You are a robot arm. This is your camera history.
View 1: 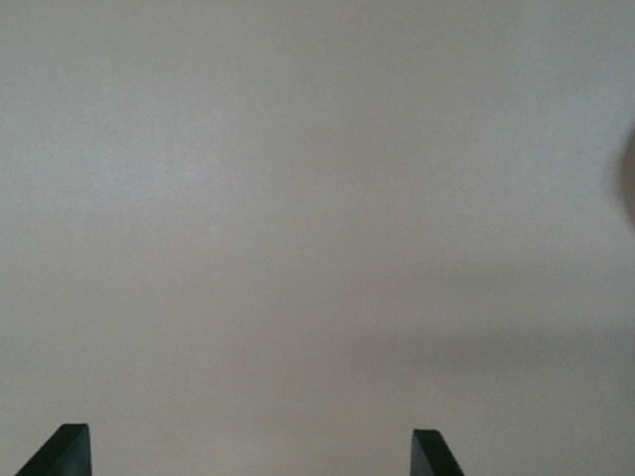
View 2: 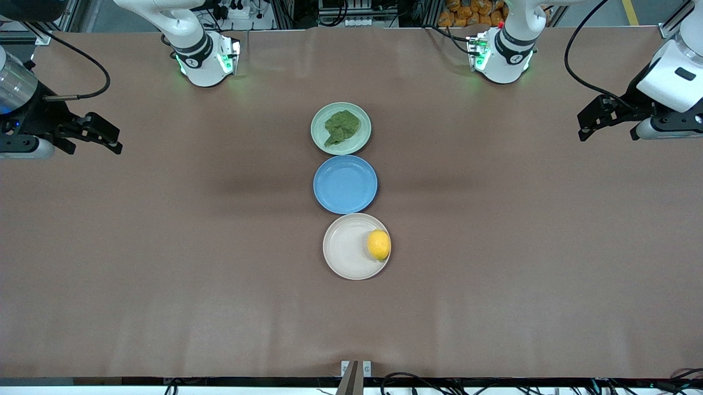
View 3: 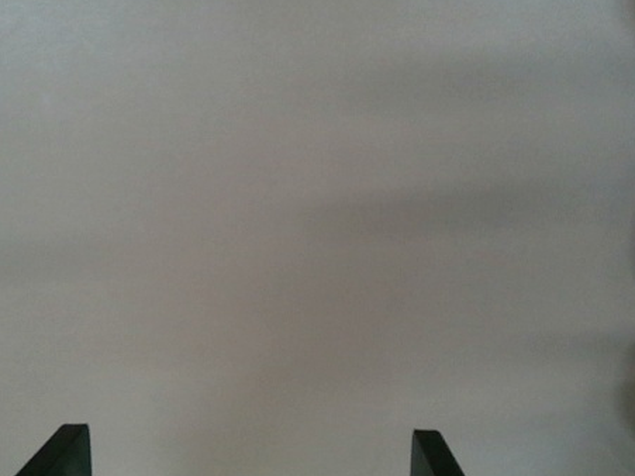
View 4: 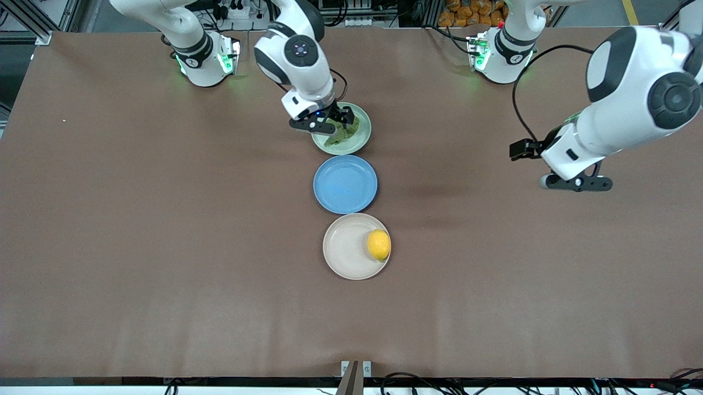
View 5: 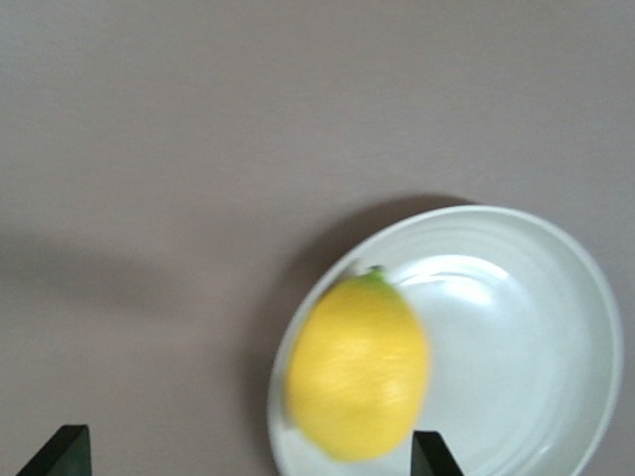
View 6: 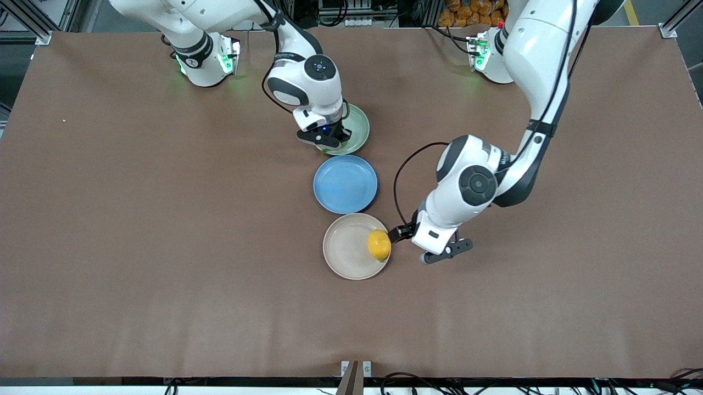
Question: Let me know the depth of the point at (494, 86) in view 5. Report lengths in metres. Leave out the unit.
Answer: 0.275

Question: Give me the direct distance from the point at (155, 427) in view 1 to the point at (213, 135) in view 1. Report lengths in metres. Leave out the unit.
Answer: 0.338

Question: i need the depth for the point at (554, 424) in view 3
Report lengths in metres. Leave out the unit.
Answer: 0.540

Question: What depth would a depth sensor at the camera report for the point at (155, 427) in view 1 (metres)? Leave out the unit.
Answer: 0.613

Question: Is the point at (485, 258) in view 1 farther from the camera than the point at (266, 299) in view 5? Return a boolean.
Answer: true

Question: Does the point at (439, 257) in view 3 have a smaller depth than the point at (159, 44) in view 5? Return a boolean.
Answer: false

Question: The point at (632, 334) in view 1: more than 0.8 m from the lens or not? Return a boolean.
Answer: false

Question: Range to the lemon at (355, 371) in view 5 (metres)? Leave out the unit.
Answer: 0.231

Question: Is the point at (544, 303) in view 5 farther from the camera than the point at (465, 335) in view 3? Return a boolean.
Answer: false

